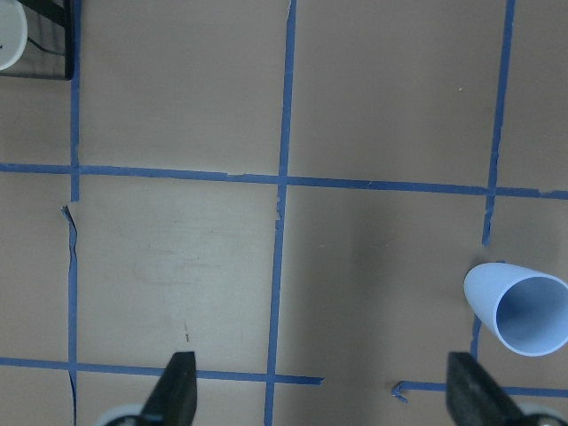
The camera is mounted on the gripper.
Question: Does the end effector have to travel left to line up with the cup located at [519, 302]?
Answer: no

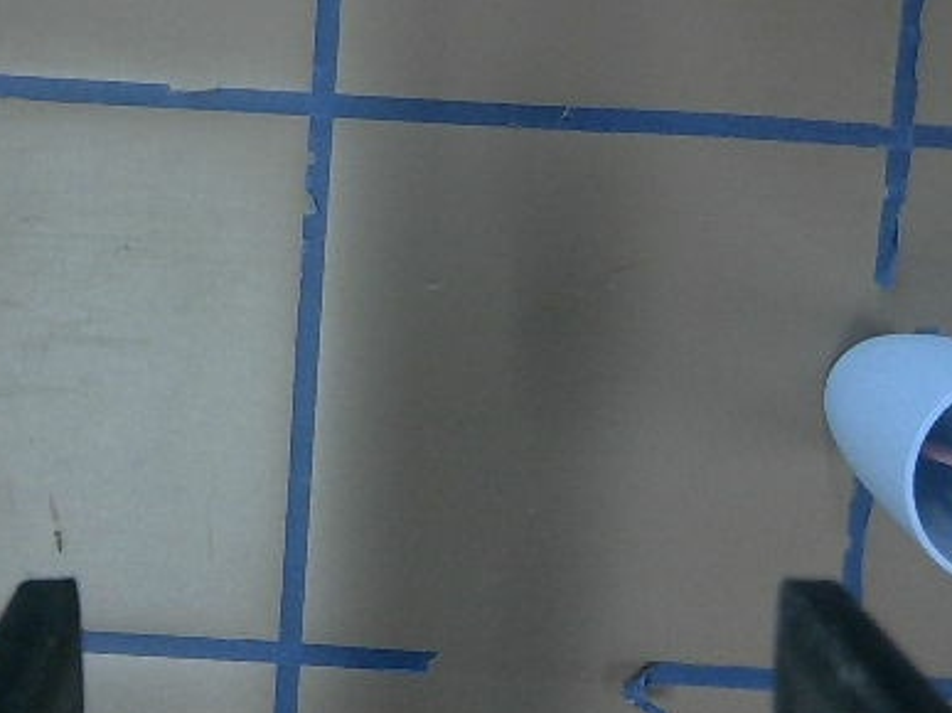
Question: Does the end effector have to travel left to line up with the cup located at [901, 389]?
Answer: no

